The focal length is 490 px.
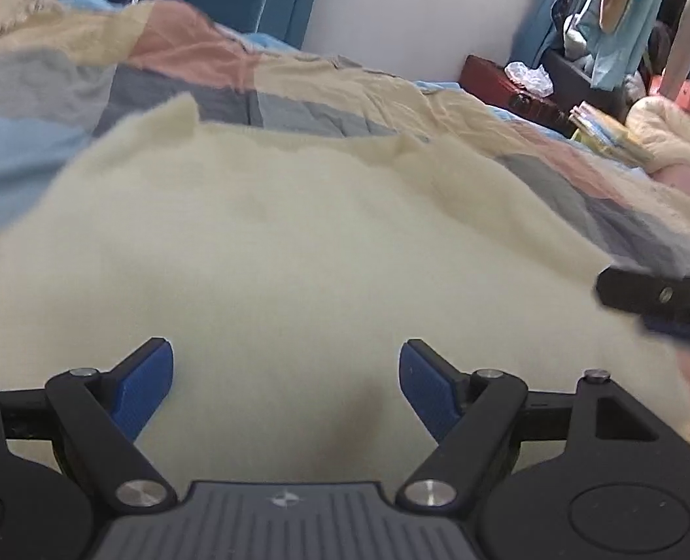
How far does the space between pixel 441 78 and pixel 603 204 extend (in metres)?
1.95

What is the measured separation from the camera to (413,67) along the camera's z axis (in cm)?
231.2

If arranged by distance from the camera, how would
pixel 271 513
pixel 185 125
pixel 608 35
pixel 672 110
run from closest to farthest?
pixel 271 513, pixel 185 125, pixel 608 35, pixel 672 110

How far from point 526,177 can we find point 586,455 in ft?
1.98

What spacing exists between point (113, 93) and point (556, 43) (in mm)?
2297

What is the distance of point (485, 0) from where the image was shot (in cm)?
209.9

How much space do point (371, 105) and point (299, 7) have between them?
1645 mm

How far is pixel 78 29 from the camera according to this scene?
0.50 m

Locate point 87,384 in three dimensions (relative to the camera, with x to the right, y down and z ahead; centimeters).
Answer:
(-5.3, 2.3, 9.1)

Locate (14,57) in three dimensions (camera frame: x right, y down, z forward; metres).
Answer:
(-0.385, -0.259, 0.437)

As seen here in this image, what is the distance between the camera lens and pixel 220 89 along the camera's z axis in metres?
0.54

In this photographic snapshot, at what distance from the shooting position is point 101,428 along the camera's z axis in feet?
0.24

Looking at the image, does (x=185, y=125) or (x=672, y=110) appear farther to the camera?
(x=672, y=110)

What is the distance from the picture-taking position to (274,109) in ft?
1.78

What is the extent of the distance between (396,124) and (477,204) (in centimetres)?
25.7

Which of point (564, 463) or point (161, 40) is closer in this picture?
point (564, 463)

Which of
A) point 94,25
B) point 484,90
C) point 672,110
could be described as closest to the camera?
point 94,25

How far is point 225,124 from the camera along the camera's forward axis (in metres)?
0.47

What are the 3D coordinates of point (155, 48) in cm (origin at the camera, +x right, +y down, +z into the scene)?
(-23.3, -29.0, 53.3)

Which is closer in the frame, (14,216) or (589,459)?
(589,459)

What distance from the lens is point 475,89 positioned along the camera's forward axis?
2.19 metres

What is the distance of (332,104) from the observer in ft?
1.98

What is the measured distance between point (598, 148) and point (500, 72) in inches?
28.88
